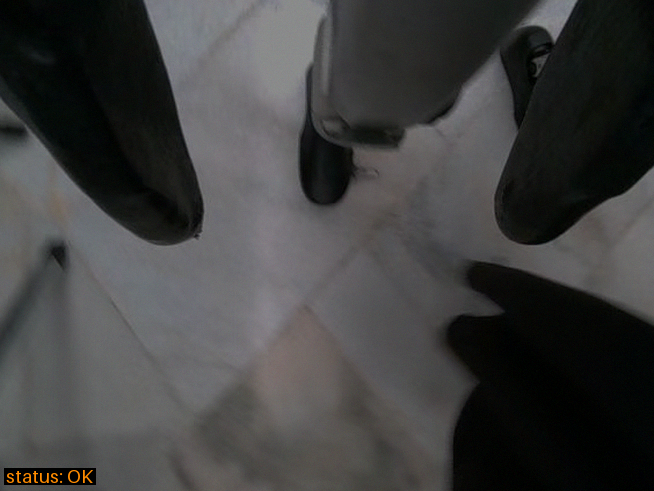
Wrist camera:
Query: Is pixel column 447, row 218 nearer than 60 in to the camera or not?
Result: Yep.
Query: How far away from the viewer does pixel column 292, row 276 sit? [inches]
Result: ~24.3 in.
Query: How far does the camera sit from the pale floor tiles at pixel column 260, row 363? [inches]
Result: ~24.5 in.
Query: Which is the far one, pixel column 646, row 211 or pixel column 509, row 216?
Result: Pixel column 646, row 211.
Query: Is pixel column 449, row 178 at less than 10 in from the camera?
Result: Nope.
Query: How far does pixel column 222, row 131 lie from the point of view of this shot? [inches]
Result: ~23.9 in.
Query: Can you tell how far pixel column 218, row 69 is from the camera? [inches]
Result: ~23.7 in.
